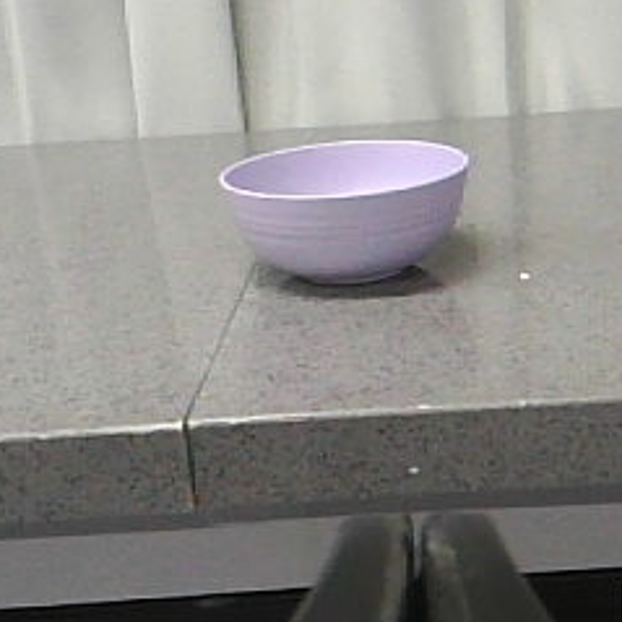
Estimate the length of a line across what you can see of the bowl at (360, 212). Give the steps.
True span ≈ 11.4 cm
Endpoints: (235, 212), (456, 212)
Apparent span = 456 - 235 = 221 px
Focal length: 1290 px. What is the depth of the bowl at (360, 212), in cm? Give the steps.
Depth = focal length · true span / apparent span = 1290 · 11.4 / 221 = 66.5 cm
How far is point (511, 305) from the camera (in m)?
0.641
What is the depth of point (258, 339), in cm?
61.5
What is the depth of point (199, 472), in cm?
53.3
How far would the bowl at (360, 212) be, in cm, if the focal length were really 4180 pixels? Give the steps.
Depth = focal length · true span / apparent span = 4180 · 11.4 / 221 = 215.6 cm
